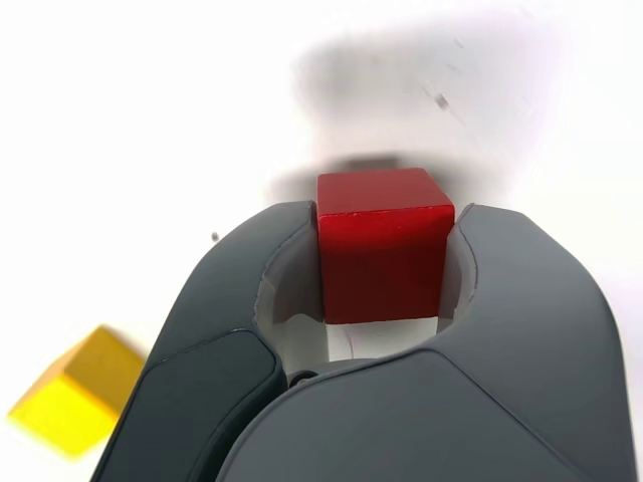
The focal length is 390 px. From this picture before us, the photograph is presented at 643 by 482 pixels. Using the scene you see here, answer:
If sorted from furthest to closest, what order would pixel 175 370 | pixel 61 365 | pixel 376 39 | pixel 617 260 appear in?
pixel 617 260, pixel 61 365, pixel 376 39, pixel 175 370

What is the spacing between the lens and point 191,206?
18.7 cm

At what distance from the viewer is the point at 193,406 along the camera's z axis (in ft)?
0.209

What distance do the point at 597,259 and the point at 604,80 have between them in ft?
0.298

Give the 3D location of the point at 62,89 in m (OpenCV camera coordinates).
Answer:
(-0.109, -0.065, 0.166)

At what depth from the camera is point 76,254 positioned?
195mm

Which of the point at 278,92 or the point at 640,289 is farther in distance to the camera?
the point at 640,289

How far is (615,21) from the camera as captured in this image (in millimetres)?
164

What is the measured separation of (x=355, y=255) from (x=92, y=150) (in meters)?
0.138

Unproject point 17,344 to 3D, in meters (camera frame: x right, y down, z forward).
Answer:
(-0.165, 0.057, 0.213)

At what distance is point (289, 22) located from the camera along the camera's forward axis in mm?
160

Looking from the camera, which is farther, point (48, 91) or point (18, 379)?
point (18, 379)

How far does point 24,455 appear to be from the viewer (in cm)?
24.4

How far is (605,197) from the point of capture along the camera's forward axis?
19.4cm

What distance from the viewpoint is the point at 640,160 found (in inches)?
7.38

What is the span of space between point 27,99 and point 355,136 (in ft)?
0.467

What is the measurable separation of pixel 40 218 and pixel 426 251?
181 mm
